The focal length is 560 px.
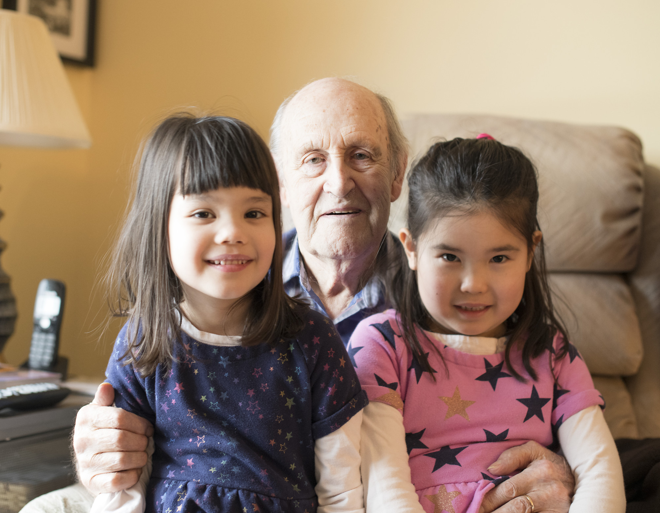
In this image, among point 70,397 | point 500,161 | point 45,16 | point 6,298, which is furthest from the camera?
point 45,16

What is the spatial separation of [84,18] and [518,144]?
6.24 feet

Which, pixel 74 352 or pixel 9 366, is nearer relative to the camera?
pixel 9 366

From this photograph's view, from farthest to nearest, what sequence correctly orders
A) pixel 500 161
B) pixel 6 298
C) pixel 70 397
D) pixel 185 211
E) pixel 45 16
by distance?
pixel 45 16 > pixel 6 298 > pixel 70 397 > pixel 500 161 > pixel 185 211

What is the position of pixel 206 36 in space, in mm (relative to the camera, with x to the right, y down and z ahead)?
(-484, -863, 2203)

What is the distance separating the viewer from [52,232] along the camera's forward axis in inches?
93.4

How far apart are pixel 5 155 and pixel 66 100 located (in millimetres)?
552

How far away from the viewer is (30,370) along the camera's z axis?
1705mm

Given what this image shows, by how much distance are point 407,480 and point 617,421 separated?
74cm

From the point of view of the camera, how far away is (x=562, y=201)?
1.41 metres

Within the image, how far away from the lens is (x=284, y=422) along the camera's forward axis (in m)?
0.80

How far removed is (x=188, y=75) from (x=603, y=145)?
157cm

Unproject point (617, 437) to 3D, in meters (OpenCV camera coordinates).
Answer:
(0.67, 0.42, 1.31)

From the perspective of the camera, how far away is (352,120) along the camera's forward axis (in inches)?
43.4

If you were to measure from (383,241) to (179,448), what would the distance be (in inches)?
25.3

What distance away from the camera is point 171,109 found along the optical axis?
0.96 meters

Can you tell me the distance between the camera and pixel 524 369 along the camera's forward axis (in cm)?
101

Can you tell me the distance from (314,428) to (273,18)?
1726 mm

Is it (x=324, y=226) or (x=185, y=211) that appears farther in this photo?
(x=324, y=226)

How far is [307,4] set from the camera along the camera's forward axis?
6.72ft

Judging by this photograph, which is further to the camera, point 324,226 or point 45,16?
point 45,16

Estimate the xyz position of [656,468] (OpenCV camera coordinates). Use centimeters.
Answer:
(59, 38, 101)

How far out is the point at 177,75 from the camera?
2.27 metres
